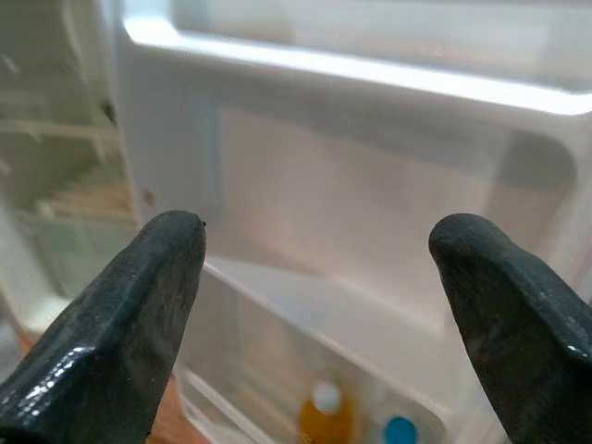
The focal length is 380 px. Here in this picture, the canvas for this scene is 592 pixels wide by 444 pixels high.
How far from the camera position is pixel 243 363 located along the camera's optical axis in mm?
535

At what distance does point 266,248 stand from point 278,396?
0.777ft

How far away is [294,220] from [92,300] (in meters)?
0.309

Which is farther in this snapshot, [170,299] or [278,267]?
[278,267]

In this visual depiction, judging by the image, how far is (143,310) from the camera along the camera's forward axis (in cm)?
6.4

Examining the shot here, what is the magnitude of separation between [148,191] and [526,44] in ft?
1.005

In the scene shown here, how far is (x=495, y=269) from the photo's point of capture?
0.246ft

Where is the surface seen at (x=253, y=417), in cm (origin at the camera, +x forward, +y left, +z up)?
(47.4, 5.3, -25.4)

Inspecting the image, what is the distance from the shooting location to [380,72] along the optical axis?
0.191 m

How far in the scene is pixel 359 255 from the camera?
338 millimetres

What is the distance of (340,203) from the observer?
0.327 metres

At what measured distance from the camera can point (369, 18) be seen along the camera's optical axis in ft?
0.762

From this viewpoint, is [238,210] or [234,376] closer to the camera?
[238,210]

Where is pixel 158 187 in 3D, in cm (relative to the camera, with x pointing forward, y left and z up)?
(35.3, 12.9, 2.8)

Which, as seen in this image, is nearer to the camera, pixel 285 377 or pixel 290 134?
pixel 290 134

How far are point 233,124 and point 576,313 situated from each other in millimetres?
331

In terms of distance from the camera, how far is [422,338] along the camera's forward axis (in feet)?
1.029
